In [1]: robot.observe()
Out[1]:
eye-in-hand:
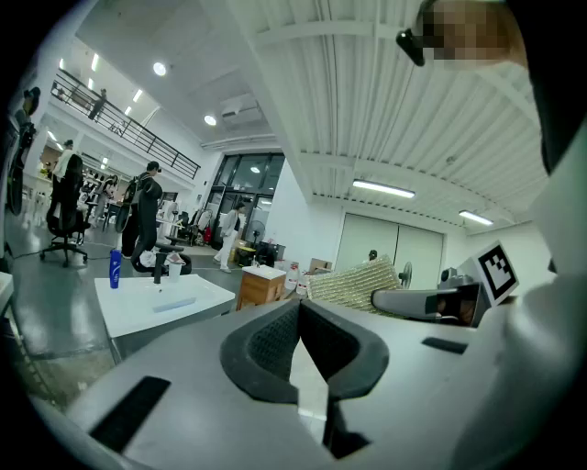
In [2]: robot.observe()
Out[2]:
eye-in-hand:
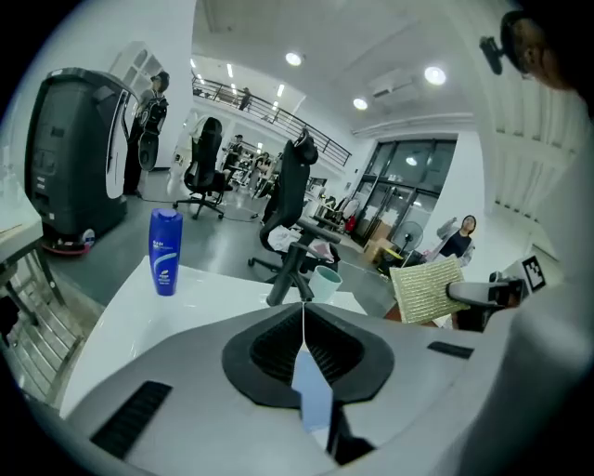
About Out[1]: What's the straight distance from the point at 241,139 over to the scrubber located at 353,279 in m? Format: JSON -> {"result_m": 6.44}
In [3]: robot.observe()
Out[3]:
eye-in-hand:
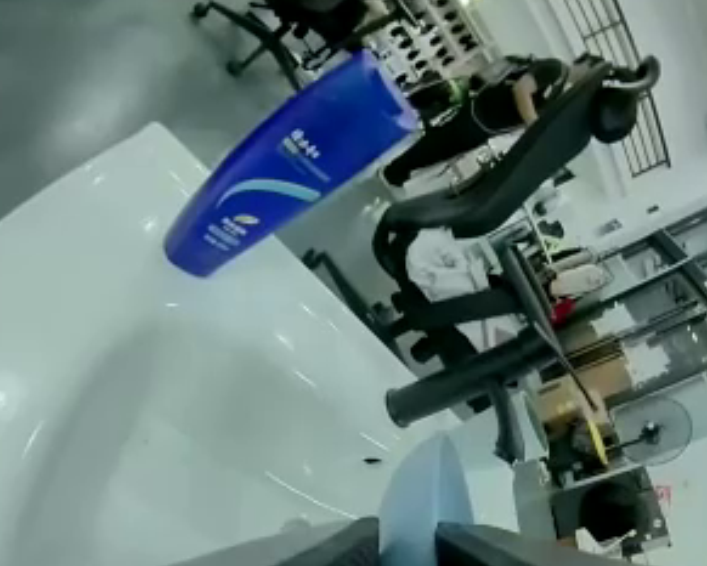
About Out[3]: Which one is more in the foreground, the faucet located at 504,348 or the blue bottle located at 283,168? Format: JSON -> {"result": "blue bottle"}
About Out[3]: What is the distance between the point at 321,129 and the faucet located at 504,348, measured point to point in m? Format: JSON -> {"result_m": 0.25}
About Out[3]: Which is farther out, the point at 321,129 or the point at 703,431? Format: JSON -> {"result": "point at 703,431"}
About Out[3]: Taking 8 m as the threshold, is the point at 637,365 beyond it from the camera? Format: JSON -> {"result": false}
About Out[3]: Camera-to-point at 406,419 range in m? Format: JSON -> {"result_m": 0.37}
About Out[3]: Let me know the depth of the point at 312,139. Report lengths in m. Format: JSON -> {"result_m": 0.19}
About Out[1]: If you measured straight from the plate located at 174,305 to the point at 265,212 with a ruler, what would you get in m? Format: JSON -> {"result_m": 4.45}
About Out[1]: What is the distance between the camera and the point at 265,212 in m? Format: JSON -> {"result_m": 4.79}
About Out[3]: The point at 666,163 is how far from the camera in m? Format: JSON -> {"result_m": 4.73}
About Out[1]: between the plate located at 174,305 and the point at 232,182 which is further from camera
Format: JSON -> {"result": "point at 232,182"}
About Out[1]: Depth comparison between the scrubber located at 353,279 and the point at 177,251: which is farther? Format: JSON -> {"result": "point at 177,251"}
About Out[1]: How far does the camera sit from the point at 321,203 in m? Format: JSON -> {"result_m": 4.17}
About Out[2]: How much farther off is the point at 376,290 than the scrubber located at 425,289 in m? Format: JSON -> {"result_m": 1.90}
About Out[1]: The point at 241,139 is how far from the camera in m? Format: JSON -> {"result_m": 4.78}
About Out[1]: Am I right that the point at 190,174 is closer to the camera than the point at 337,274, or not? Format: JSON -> {"result": false}
